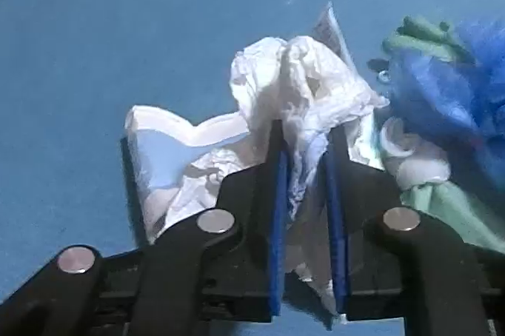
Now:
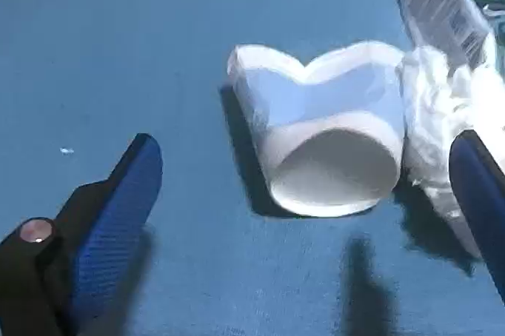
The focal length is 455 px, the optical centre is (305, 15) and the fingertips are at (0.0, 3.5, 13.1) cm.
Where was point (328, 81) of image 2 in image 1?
[213, 144]
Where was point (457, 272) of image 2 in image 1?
[318, 325]
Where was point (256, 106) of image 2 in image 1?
[142, 166]
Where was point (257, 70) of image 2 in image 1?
[147, 131]
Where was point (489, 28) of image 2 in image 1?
[374, 99]
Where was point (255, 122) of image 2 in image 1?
[140, 181]
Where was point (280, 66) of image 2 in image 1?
[170, 126]
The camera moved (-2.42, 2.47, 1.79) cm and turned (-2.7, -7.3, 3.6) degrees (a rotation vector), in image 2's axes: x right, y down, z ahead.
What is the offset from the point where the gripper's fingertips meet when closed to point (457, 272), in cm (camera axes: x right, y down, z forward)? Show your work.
Same point in image 1: (318, 325)
Lens distortion: too large to triangulate
Depth by eye ≈ 14.8 cm
Right of the camera ≈ 5.9 cm
Down from the camera ≈ 9.9 cm
From the fingertips = (right, down, depth) - fingertips = (5.9, 9.9, 14.8) - (0.0, 3.5, 13.1) = (5.9, 6.4, 1.7) cm
If I closed now, would that point be between the fingertips? no
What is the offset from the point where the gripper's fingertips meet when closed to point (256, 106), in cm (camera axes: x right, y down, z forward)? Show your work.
Same point in image 1: (142, 166)
Lens distortion: too large to triangulate
Depth by eye ≈ 17.3 cm
Right of the camera = (x - centre x) * depth / focal length = (256 - 305) * 17.3 / 455 = -1.9 cm
Down from the camera = (y - centre y) * depth / focal length = (106 - 15) * 17.3 / 455 = 3.5 cm
From the fingertips = (right, down, depth) - fingertips = (-1.9, 3.5, 17.3) - (0.0, 3.5, 13.1) = (-1.9, 0.0, 4.2) cm
If I closed now, would that point be between the fingertips? no
